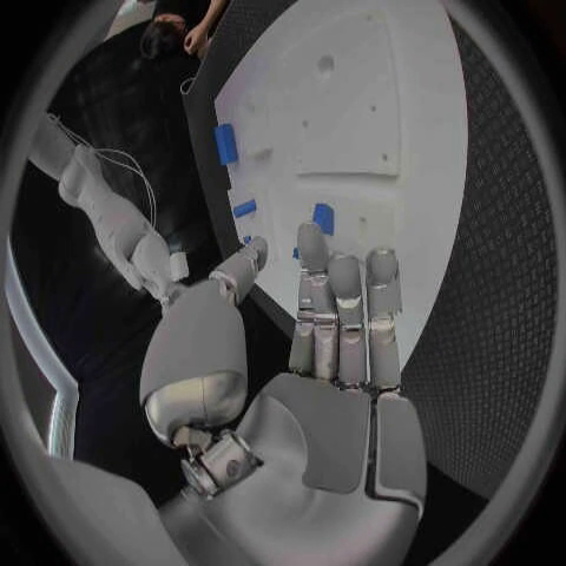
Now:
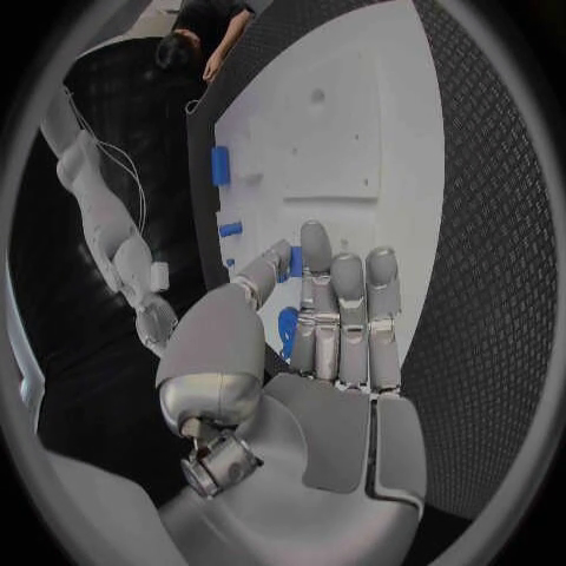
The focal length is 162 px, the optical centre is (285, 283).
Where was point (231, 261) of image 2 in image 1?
[248, 238]
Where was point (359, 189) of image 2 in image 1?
[377, 164]
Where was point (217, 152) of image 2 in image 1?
[221, 131]
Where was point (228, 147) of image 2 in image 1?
[232, 124]
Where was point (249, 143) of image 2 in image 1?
[254, 119]
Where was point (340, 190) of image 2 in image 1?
[357, 166]
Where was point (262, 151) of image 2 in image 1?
[269, 126]
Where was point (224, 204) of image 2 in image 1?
[235, 182]
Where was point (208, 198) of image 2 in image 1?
[217, 178]
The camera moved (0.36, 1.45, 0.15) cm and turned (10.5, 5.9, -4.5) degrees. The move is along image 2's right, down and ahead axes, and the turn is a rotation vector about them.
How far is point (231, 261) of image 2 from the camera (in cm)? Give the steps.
In image 1: (248, 238)
Lens distortion: too large to triangulate
Depth ~ 30.8 cm
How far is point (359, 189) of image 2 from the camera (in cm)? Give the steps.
In image 1: (377, 164)
Lens distortion: too large to triangulate
Depth ~ 11.5 cm
